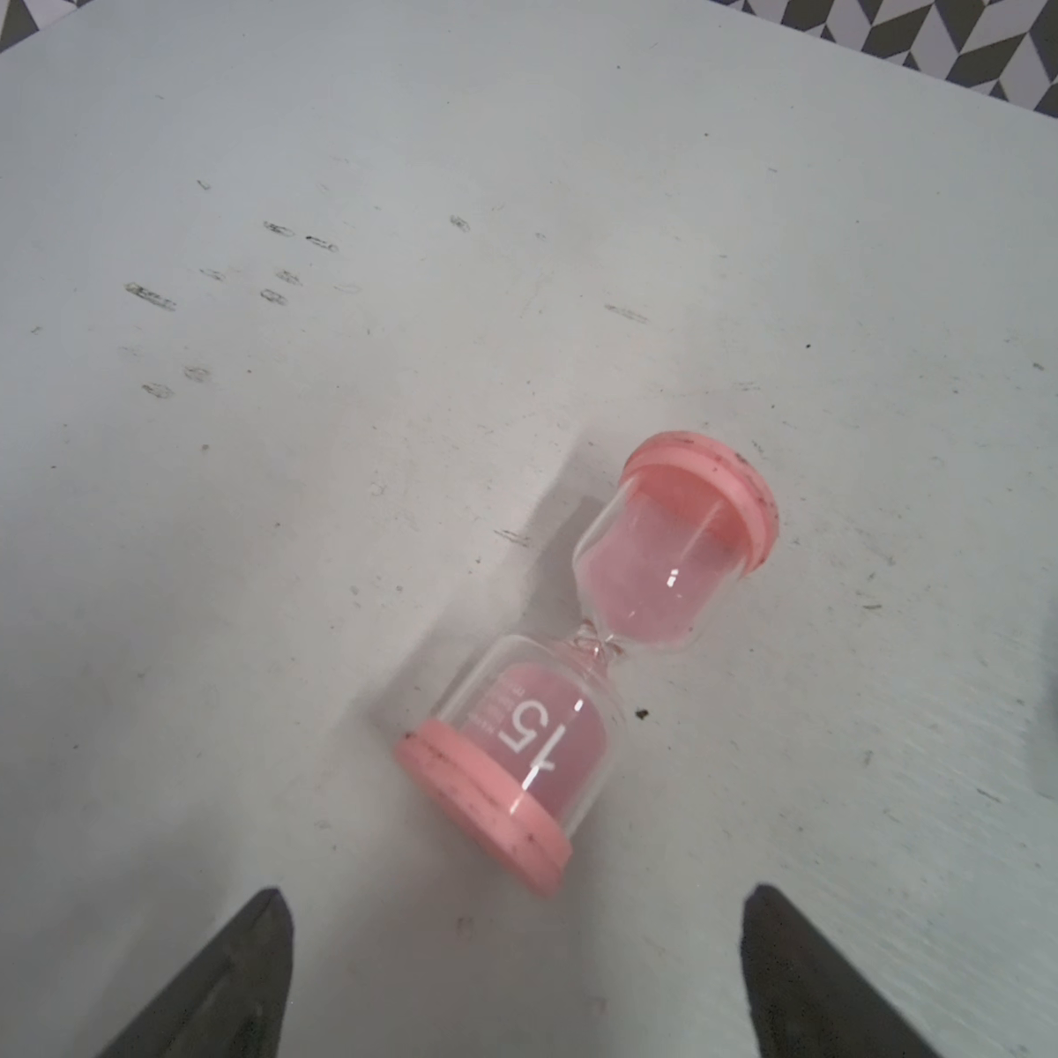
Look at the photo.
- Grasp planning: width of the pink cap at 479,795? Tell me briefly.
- The pink cap at 479,795: about 0.013 meters.
